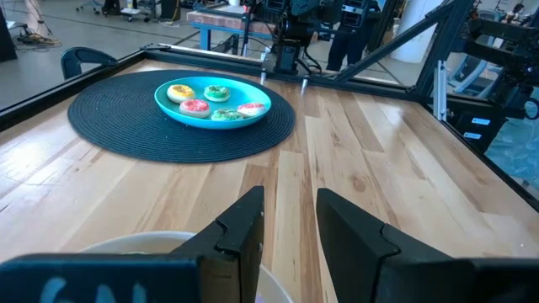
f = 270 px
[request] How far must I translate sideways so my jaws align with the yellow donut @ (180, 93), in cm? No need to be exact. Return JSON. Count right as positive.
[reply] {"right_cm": -18}
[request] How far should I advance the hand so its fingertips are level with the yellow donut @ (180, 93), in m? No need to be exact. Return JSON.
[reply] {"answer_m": 0.41}
